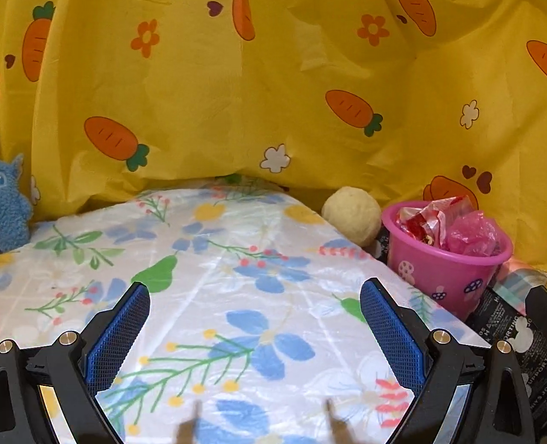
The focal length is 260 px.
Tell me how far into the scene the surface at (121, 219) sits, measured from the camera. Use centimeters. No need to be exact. 43 centimeters
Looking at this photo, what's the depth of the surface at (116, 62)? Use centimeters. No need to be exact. 38 centimeters
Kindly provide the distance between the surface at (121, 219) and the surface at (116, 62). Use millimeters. 323 millimeters
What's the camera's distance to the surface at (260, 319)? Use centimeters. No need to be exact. 27 centimeters
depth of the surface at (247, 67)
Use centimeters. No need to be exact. 39 centimeters
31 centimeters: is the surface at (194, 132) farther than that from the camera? yes
